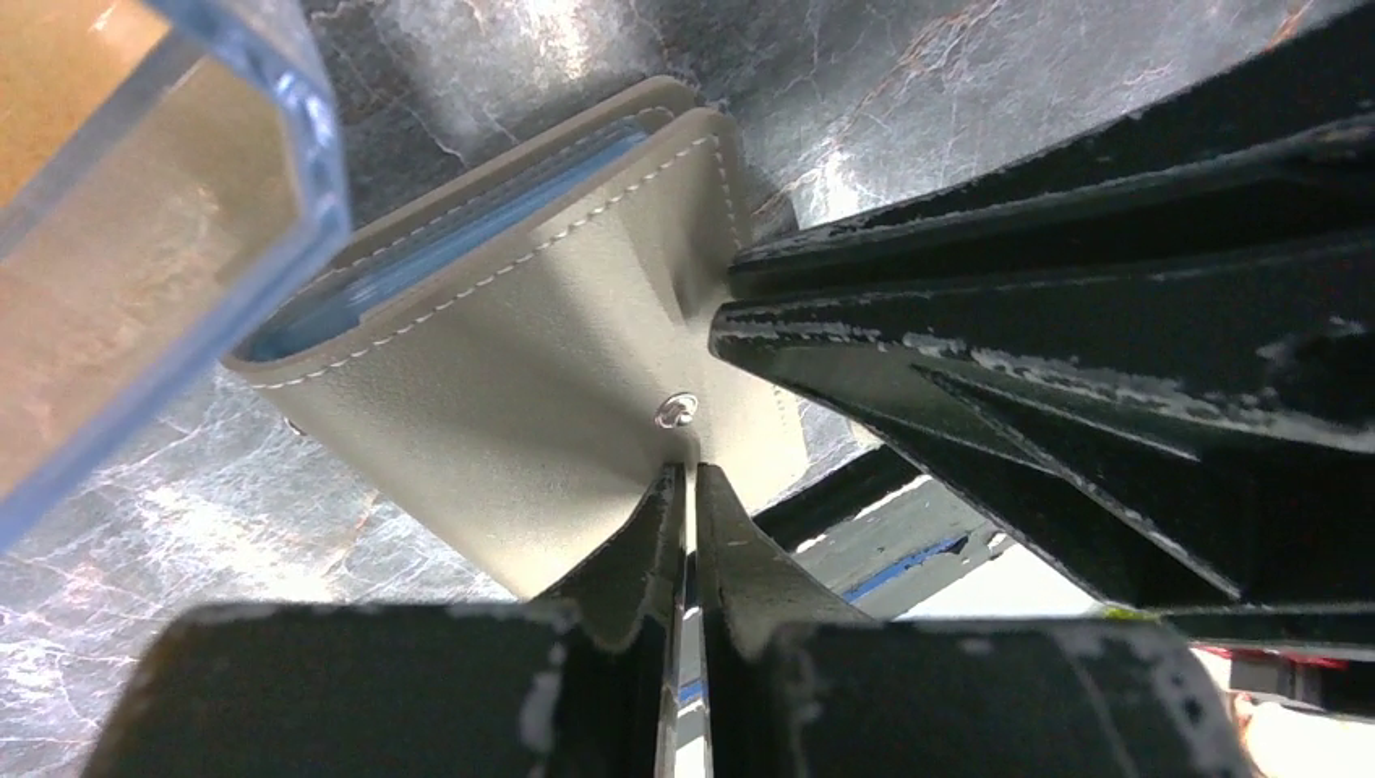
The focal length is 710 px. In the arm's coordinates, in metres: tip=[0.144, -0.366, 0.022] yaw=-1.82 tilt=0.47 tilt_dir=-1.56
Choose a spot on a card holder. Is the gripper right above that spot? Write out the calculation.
Card holder: at (535, 373)
Going straight down, the gripper lands at: (658, 428)
Gap right in the image ~ -0.027 m
Gap up in the image ~ 0.042 m
Image right, in the arm's axes = (cos(yaw), sin(yaw)) = (cos(-1.82), sin(-1.82)) = (-0.247, -0.969)
Image up, in the arm's axes = (-sin(yaw), cos(yaw)) = (0.969, -0.247)
Move = gap right * image right + gap up * image up = -0.027 * (-0.247, -0.969) + 0.042 * (0.969, -0.247) = (0.047, 0.016) m
Target = tip + move = (0.144, -0.366) + (0.047, 0.016) = (0.191, -0.350) m
Length of the move = sqrt(0.047**2 + 0.016**2) = 0.050 m
Lined up (within 0.02 m)? 0.050 >= 0.02, so no
